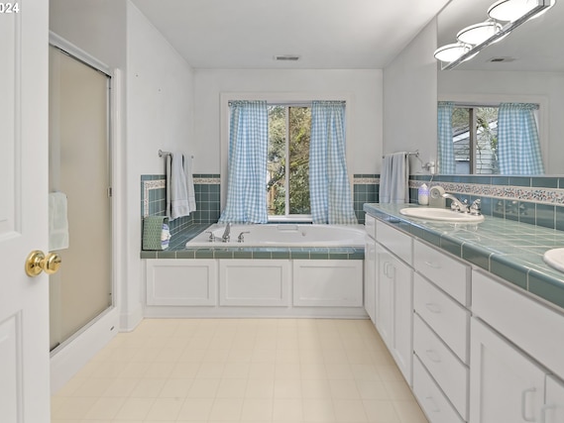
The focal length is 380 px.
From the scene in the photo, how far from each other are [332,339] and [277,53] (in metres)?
2.60

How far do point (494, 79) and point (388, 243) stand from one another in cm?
105

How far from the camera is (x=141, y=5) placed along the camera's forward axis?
2679 millimetres

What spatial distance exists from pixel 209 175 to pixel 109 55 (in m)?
1.76

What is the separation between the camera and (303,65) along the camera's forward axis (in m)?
3.96

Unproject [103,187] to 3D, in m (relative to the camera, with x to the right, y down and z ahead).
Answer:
(-1.14, -0.15, 2.48)

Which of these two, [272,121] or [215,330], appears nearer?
[215,330]

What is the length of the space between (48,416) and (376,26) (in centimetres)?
311

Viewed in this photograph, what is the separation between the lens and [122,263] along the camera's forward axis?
2.70 m

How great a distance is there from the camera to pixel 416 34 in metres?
3.15

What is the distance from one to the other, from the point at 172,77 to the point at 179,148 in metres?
0.63

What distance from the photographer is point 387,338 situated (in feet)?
7.20

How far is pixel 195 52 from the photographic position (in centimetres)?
359

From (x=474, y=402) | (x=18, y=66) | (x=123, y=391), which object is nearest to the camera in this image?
(x=18, y=66)

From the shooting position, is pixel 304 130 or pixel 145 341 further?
pixel 304 130

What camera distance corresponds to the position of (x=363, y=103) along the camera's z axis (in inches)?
162

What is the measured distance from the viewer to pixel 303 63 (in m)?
3.90

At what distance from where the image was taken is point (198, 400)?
6.13 ft

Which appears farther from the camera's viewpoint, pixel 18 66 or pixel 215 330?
pixel 215 330

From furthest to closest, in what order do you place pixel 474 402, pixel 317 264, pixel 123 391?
pixel 317 264, pixel 123 391, pixel 474 402

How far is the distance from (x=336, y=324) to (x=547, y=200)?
1673 millimetres

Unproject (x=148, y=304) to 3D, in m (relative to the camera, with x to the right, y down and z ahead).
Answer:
(-1.02, 0.71, 2.96)

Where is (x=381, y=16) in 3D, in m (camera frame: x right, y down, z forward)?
(0.73, -1.44, 2.81)
